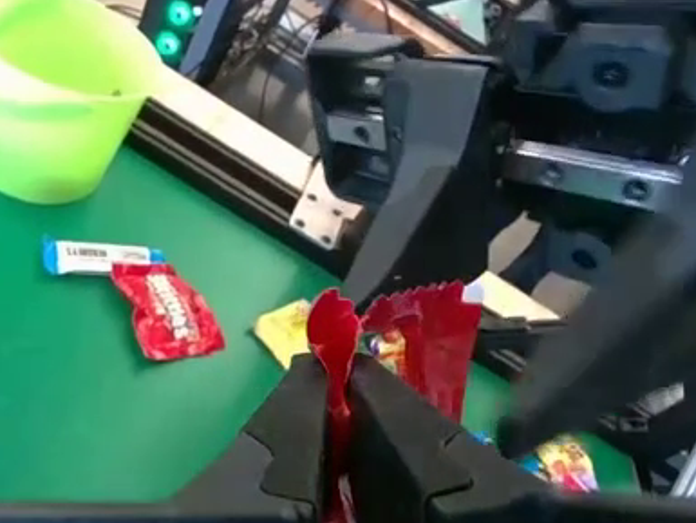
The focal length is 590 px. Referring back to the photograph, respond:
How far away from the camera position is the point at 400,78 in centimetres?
15.9

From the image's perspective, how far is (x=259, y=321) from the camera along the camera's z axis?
0.481 m

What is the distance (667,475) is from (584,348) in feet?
2.093

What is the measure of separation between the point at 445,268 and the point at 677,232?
49 mm

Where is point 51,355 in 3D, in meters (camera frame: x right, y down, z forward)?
(-0.193, 0.061, 0.360)

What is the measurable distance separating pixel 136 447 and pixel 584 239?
11.54 inches

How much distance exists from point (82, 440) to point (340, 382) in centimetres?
30.2

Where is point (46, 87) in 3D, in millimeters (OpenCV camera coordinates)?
(-196, -113, 364)

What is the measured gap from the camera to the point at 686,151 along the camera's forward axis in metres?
0.148

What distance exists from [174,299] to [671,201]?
0.372 metres

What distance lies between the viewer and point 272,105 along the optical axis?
2416mm

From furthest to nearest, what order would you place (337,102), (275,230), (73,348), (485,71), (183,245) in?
(275,230)
(183,245)
(73,348)
(337,102)
(485,71)

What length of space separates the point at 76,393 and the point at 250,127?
430mm

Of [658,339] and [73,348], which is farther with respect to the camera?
[73,348]

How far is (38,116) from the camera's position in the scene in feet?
1.245

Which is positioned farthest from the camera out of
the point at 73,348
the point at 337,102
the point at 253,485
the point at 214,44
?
the point at 214,44

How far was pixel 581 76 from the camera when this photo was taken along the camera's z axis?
0.507ft

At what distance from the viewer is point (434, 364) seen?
124 millimetres

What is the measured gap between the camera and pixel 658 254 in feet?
0.377

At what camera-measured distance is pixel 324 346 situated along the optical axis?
10.0cm

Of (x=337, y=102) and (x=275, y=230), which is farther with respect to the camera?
(x=275, y=230)

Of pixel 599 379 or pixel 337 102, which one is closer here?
pixel 599 379

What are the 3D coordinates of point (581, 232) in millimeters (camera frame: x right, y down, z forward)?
(65, -8, 173)
